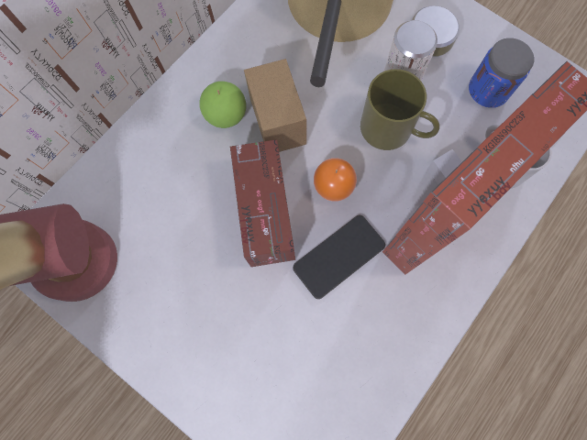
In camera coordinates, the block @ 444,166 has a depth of 72cm.
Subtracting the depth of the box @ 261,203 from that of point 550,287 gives 83cm.
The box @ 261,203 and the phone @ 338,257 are 15cm apart.
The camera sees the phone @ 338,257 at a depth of 72cm.
